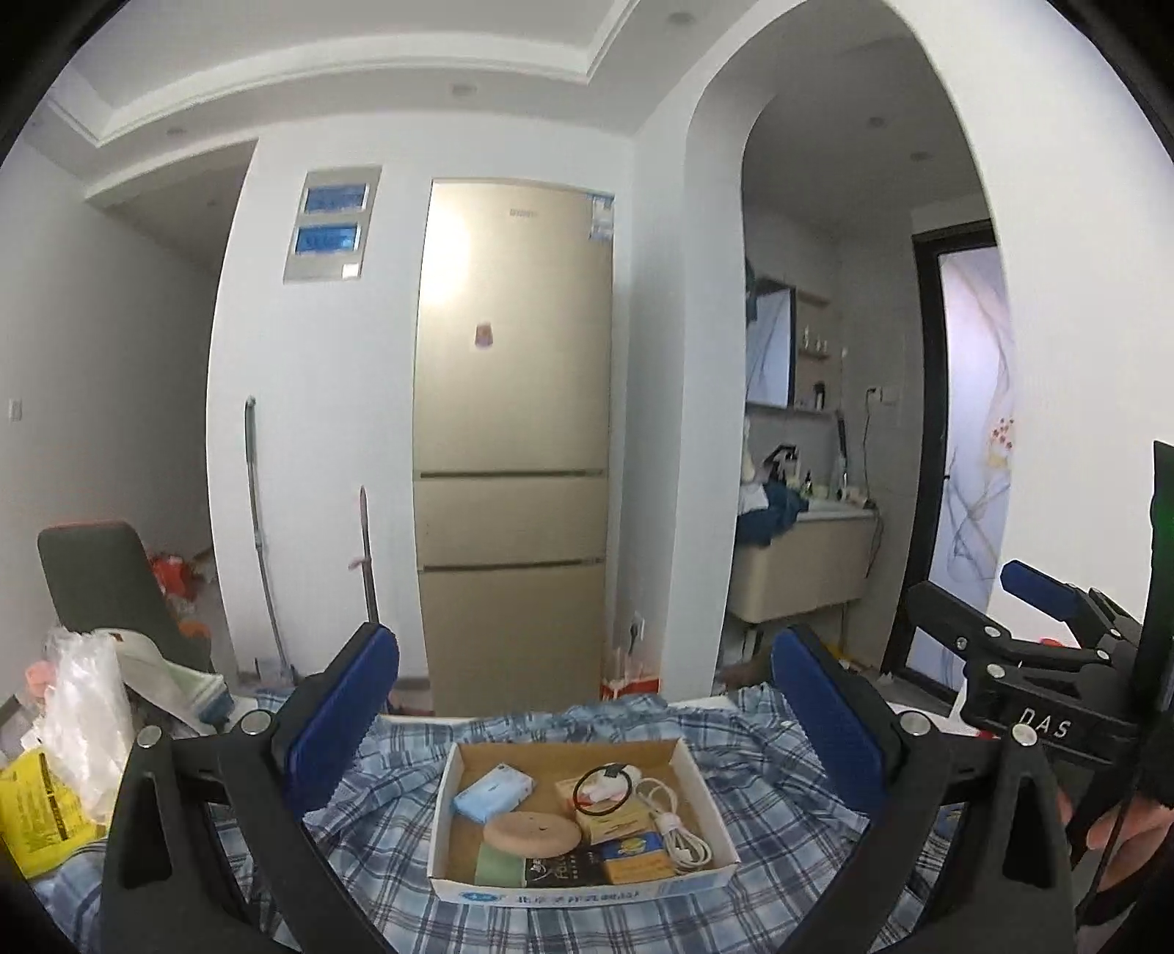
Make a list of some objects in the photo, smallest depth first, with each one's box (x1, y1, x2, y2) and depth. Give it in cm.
- yellow blue small box: [596, 831, 677, 885]; 28.2 cm
- brown oval case: [484, 812, 581, 859]; 28.3 cm
- white coiled cable: [634, 777, 712, 872]; 29.7 cm
- shallow cardboard box: [427, 740, 740, 908]; 30.0 cm
- light blue tissue pack: [452, 763, 535, 825]; 35.7 cm
- beige refrigerator: [413, 181, 612, 716]; 111.7 cm

